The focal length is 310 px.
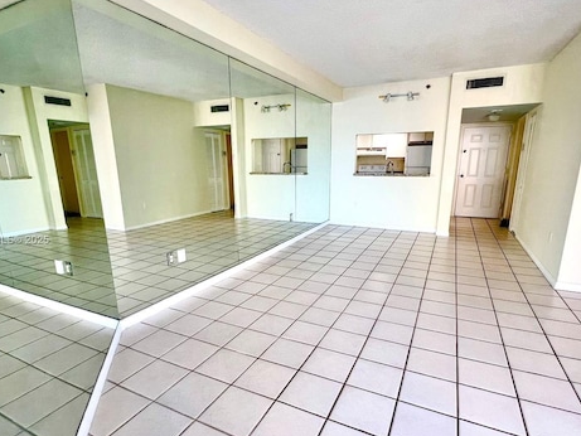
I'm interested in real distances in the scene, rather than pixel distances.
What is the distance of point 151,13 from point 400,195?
15.1ft

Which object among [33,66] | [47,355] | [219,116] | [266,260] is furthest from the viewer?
[219,116]

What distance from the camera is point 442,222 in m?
5.35

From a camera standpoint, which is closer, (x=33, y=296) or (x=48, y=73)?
(x=48, y=73)

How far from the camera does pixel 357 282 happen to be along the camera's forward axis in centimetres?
331

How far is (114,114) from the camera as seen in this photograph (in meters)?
4.92

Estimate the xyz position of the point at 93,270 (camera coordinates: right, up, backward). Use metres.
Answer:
(-1.66, -0.46, -2.61)

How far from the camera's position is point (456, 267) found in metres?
3.76

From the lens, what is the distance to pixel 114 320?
2.38 meters

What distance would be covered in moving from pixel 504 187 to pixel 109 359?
7319 mm

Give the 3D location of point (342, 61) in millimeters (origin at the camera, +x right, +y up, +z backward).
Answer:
(698, 2085, -4358)

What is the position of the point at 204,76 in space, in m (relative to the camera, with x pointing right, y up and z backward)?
(-1.17, 1.91, -4.42)

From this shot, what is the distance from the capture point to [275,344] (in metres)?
2.14

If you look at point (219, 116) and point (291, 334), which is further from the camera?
point (219, 116)

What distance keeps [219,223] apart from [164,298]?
11.1ft

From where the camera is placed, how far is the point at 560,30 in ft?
11.0

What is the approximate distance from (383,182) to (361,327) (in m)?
3.94

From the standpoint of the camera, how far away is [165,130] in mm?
6166

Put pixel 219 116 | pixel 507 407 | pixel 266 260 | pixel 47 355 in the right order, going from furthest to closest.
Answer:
pixel 219 116
pixel 266 260
pixel 47 355
pixel 507 407

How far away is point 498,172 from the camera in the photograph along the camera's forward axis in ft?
21.4

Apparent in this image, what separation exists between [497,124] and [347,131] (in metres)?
3.15

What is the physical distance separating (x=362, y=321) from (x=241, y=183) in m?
4.58

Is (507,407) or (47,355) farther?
(47,355)
